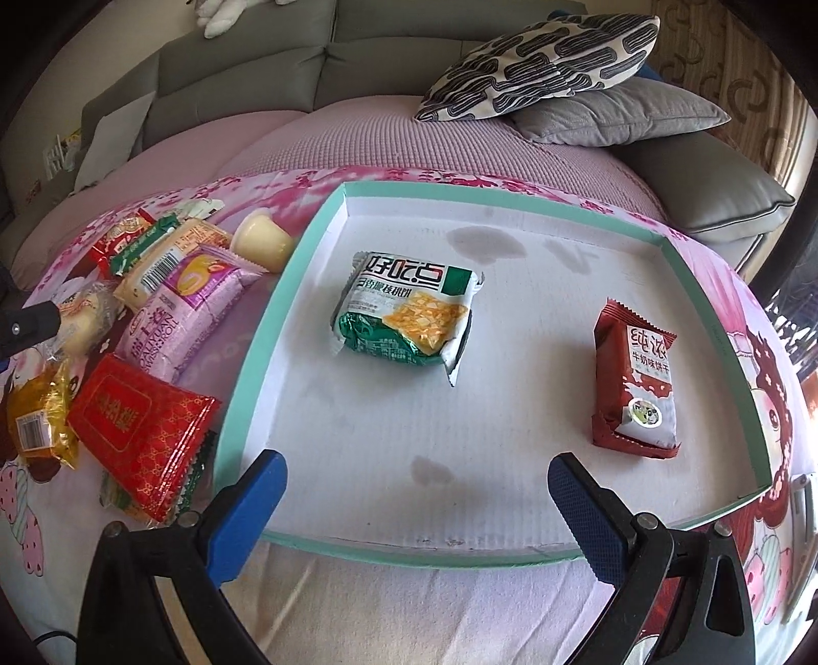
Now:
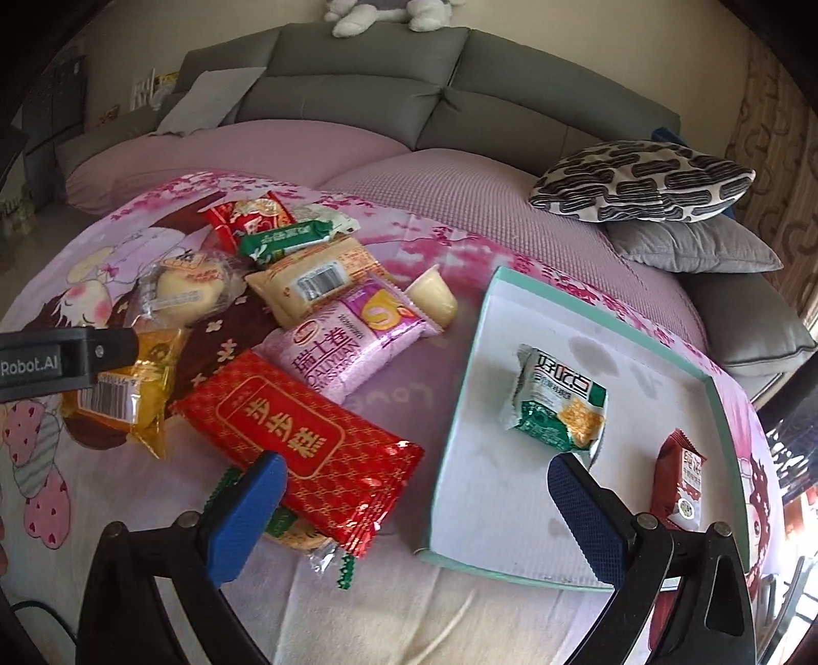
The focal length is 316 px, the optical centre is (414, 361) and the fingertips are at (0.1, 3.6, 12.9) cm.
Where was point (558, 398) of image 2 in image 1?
[388, 300]
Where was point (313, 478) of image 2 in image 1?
[126, 449]
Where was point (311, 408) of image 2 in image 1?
[134, 387]
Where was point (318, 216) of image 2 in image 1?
[177, 212]
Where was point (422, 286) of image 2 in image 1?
[245, 235]
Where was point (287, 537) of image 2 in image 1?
[130, 510]
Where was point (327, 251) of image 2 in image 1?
[167, 241]
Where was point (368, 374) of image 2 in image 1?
[192, 340]
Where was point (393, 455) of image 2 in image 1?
[188, 413]
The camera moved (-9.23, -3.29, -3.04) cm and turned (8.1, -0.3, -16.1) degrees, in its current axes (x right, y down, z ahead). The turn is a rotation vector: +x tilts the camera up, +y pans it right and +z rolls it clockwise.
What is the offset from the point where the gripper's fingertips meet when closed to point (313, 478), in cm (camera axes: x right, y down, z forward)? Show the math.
Match in image 1: (126, 449)
Lens distortion: too large to triangulate
Depth by eye ~ 11.8 cm
Right of the camera ~ -4.2 cm
Down from the camera ~ 4.8 cm
Offset = (right, down, depth) - fingertips = (-4.2, 4.8, 11.8) - (0.1, 3.6, 12.9) = (-4.3, 1.2, -1.1) cm
Between the fingers? maybe
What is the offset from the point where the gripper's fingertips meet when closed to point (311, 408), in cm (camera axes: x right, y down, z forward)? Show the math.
Match in image 1: (134, 387)
Lens distortion: too large to triangulate
Depth by eye ~ 14.3 cm
Right of the camera ~ -4.9 cm
Down from the camera ~ 2.2 cm
Offset = (right, down, depth) - fingertips = (-4.9, 2.2, 14.3) - (0.1, 3.6, 12.9) = (-5.0, -1.4, 1.4) cm
Between the fingers? no
